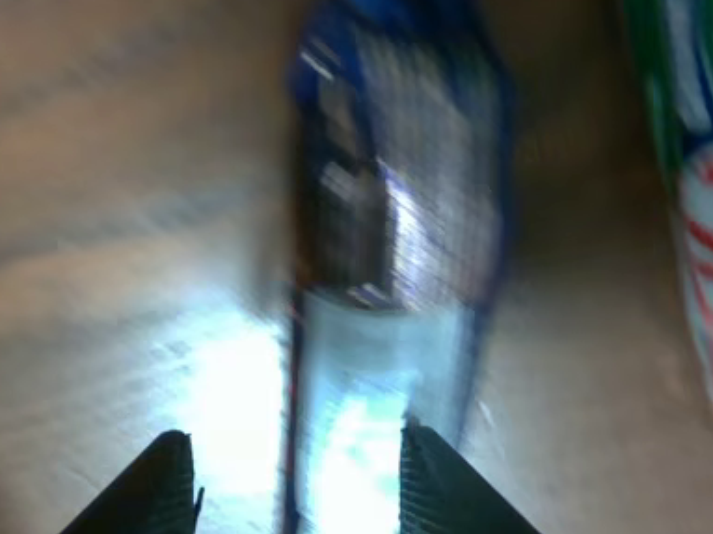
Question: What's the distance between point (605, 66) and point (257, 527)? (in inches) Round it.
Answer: 5in

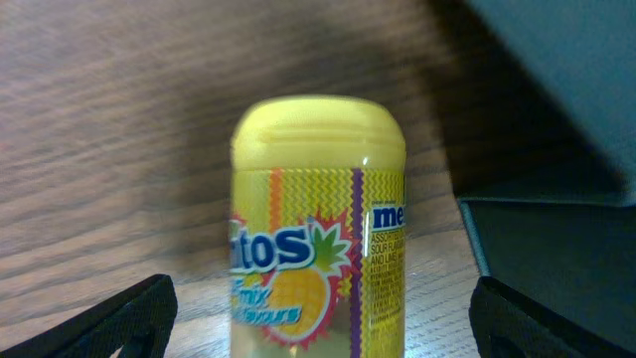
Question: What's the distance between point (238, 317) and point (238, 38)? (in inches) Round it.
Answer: 5in

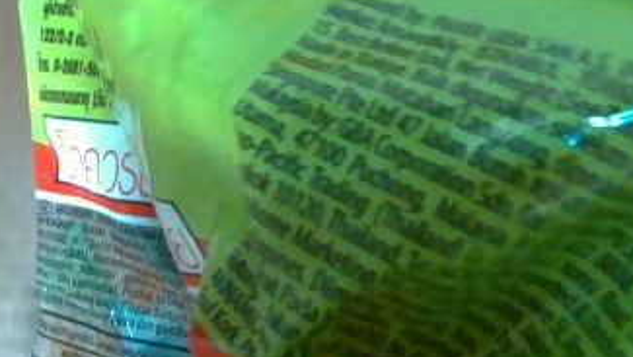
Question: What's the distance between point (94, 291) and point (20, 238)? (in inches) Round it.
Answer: 2in

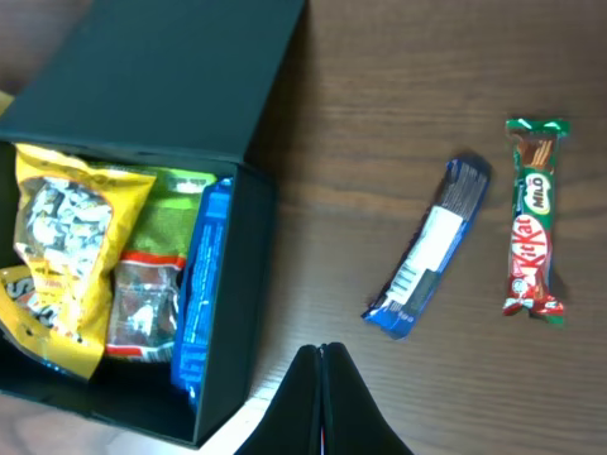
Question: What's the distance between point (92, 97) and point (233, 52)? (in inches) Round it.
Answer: 4in

